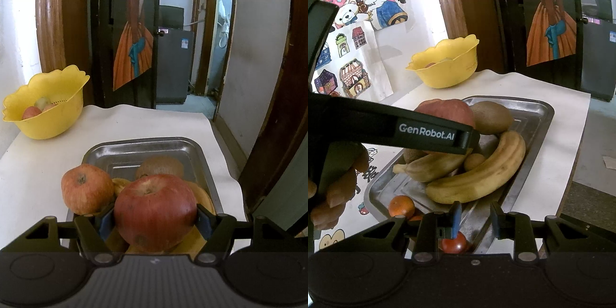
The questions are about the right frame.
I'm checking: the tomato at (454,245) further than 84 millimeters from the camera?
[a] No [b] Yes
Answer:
[b] Yes
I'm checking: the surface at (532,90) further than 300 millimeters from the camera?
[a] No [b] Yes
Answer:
[b] Yes
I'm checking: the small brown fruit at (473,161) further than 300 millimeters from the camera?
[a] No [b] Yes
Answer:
[a] No
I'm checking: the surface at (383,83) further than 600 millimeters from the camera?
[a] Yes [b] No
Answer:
[b] No
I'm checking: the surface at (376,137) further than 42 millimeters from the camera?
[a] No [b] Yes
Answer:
[b] Yes
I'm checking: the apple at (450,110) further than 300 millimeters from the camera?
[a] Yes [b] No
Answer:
[b] No
